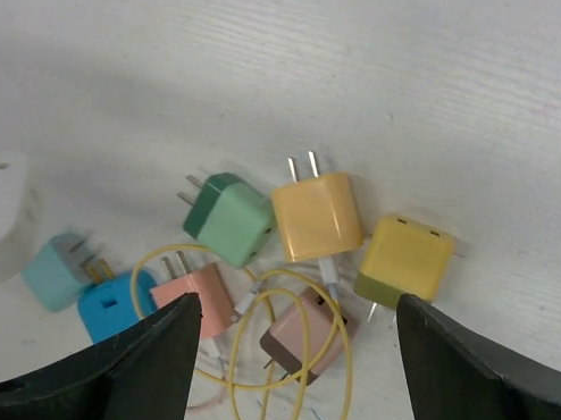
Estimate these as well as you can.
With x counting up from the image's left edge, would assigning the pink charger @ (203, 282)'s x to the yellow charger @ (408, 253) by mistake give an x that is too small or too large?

Too small

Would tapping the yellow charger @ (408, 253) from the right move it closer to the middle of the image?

Yes

